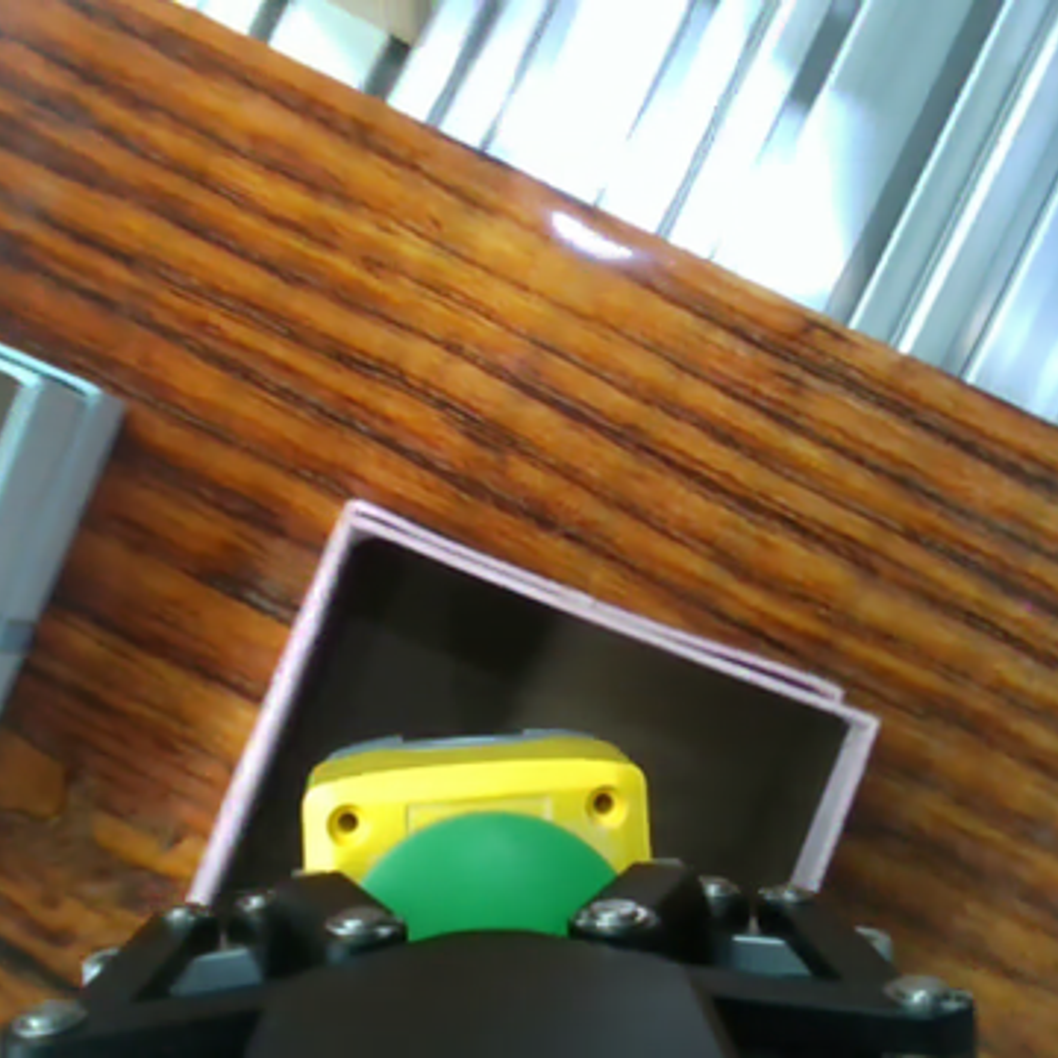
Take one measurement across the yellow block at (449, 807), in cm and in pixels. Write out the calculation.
Physical size: about 4.6 cm
Edge pixels: (305, 812), (646, 801)
Apparent size = sqrt((646 - 305)^2 + (812 - 801)^2) = 341 px
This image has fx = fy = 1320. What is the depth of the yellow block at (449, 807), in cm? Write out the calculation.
Distance from the camera = focal length * physical size / apparent size = 1320 * 4.6 / 341 = 17.8 cm
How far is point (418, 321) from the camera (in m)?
0.405
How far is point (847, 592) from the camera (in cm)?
40.5
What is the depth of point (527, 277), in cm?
40.6
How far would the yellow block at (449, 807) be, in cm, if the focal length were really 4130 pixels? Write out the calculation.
Distance from the camera = focal length * physical size / apparent size = 4130 * 4.6 / 341 = 55.7 cm
